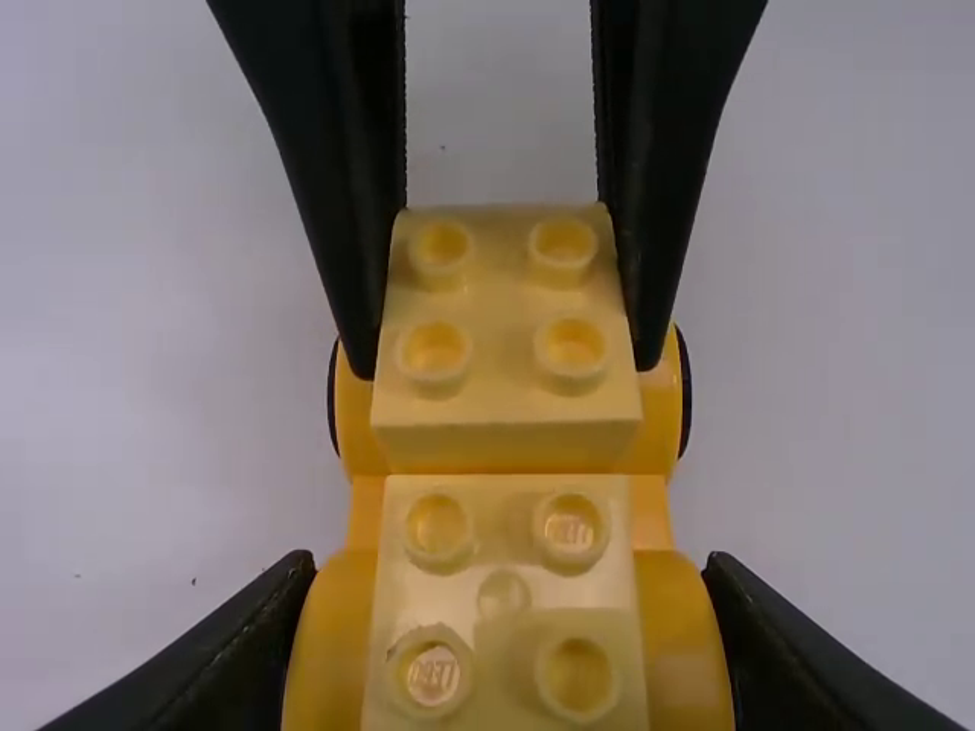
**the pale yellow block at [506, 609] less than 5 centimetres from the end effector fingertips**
Yep

